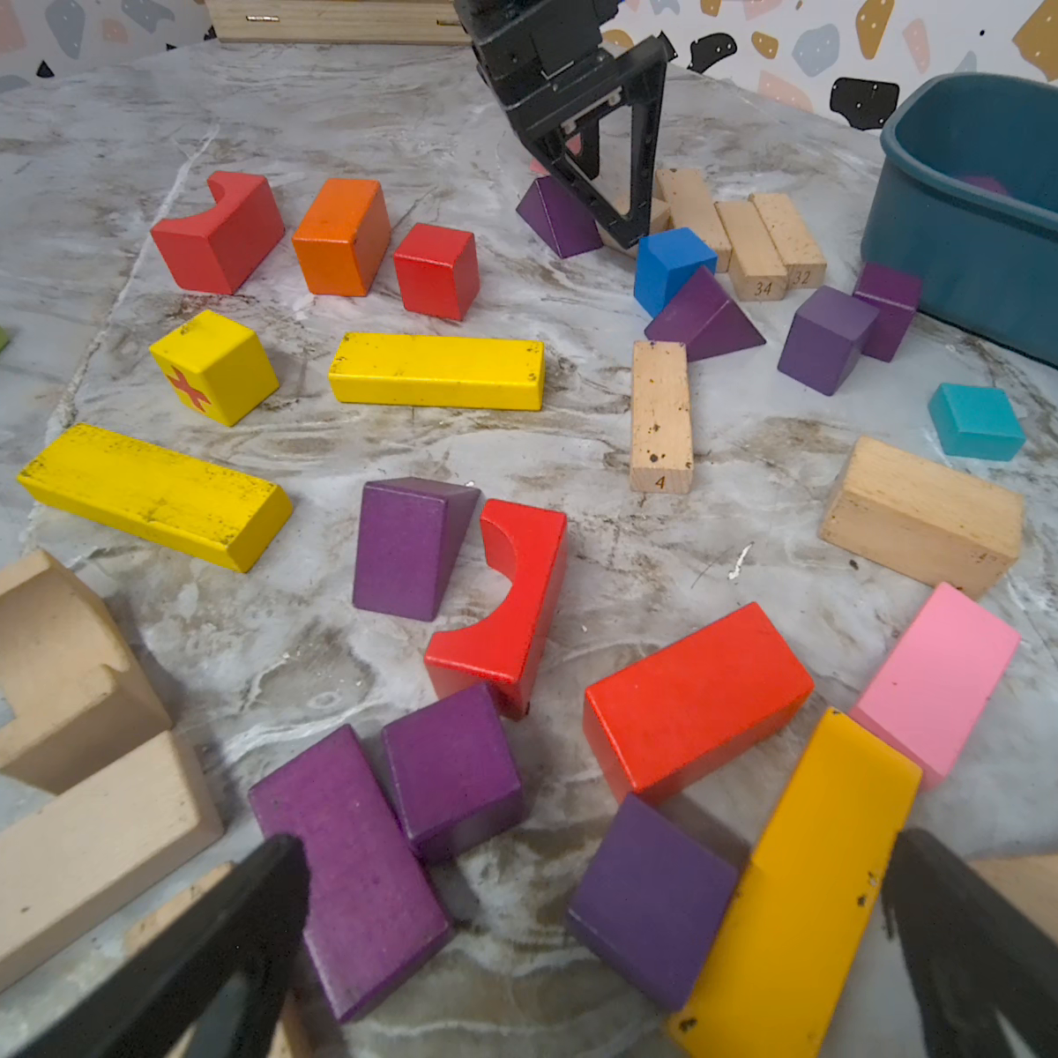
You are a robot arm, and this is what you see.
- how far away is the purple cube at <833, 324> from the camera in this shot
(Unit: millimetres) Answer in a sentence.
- It's roughly 263mm from the lens.
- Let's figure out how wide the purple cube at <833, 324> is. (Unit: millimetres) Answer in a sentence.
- It's about 32mm across.
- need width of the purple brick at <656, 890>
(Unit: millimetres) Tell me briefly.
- About 30mm, judging by the image.
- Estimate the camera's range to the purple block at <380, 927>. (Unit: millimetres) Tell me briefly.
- 139mm or so.
